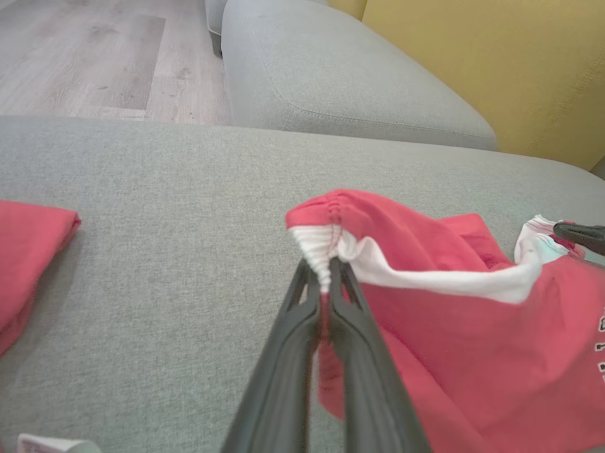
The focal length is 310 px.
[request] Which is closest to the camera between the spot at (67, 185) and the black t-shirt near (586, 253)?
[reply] Black t-shirt not visible.
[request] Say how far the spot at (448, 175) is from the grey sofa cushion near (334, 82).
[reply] About 34.0 centimeters.
